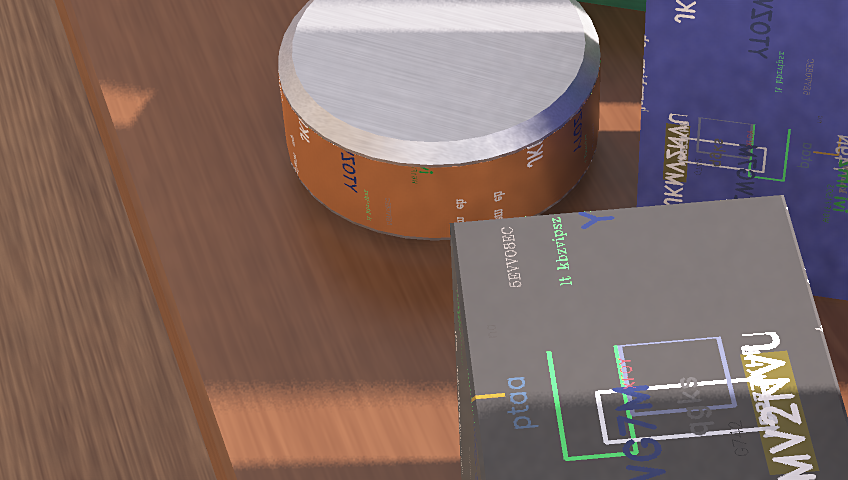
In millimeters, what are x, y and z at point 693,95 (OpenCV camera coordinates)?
(63, -34, 479)

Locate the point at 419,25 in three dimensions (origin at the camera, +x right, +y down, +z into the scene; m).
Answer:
(-0.001, -0.057, 0.544)

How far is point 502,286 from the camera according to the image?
1.335 ft

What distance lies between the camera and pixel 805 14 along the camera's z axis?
1.492ft

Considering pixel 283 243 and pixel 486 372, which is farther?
pixel 283 243

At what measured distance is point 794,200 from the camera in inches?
19.50

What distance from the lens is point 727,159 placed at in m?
0.491

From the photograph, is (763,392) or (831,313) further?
(831,313)

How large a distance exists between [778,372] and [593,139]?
16.7 cm

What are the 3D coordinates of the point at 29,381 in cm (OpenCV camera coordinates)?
(-26.3, 9.4, 137.1)

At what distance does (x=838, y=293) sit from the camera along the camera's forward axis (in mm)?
514

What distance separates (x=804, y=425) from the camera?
0.379 metres

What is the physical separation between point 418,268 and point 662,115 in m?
0.082

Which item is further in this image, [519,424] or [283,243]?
[283,243]

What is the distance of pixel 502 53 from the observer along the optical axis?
21.04 inches

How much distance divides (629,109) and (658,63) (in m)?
0.095

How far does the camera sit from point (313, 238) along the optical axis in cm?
53.9

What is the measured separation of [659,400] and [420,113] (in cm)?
15.5

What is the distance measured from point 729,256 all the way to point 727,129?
0.264 ft

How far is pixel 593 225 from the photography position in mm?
418

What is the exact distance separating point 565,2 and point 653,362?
179mm
